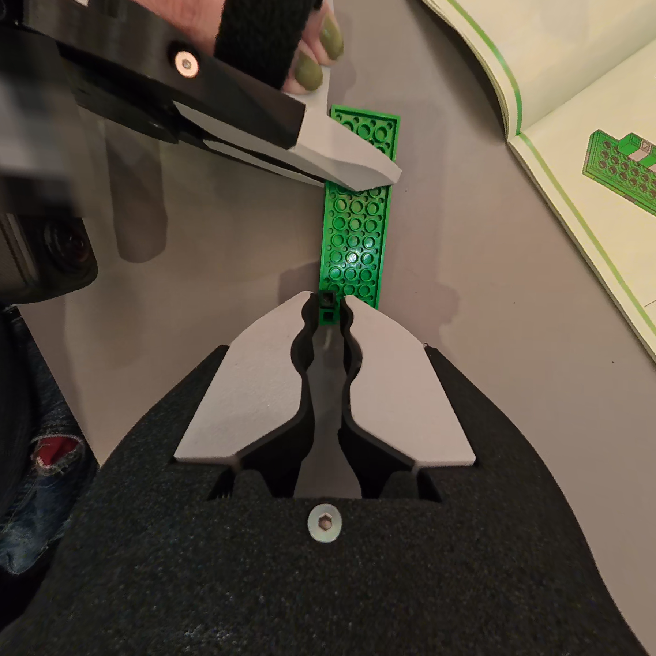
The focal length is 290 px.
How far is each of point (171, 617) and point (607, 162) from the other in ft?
0.695

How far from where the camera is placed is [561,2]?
118 millimetres

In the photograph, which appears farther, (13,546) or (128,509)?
(13,546)

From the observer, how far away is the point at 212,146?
142 mm

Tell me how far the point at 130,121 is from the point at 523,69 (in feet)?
0.568

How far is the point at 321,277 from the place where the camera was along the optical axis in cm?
14.7

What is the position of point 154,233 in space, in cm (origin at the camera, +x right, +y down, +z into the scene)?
(-10.5, -5.8, 17.8)

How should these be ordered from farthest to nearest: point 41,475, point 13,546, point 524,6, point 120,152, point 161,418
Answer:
point 13,546
point 41,475
point 120,152
point 524,6
point 161,418

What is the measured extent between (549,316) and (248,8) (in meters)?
0.174

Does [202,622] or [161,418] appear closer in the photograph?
[202,622]

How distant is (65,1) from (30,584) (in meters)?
0.480

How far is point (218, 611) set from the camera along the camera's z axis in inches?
1.64

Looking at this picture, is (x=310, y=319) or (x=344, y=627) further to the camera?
(x=310, y=319)

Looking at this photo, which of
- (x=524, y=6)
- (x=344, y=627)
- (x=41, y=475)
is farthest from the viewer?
(x=41, y=475)

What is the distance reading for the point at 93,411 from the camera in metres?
0.199

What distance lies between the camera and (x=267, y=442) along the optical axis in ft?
0.219

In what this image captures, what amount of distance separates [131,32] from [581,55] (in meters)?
0.170

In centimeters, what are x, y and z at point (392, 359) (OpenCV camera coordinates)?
(2.0, 0.9, 9.0)

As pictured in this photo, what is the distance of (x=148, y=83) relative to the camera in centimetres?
8.3

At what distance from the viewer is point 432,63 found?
0.470 ft

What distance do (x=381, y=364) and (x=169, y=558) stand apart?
0.063 m

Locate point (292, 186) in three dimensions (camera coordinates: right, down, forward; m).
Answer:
(-0.019, -0.079, 0.162)

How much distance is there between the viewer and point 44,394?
244 millimetres
